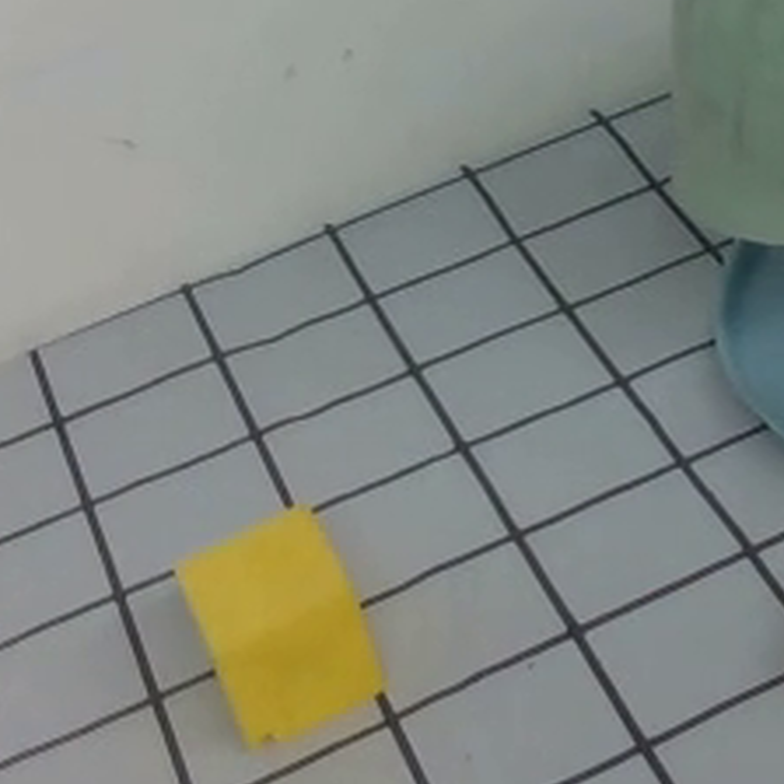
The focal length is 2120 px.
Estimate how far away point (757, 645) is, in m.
0.516
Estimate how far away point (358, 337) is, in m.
0.644
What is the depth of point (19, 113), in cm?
62.9
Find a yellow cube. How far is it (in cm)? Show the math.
Location: (267, 593)
Edges: (244, 532), (320, 720)
Apparent span = √((320 − 244)² + (720 − 532)²) = 203 px
True span ≈ 4.8 cm
Distance from the camera = focal length × true span / apparent span = 2120 × 4.8 / 203 = 50.1 cm
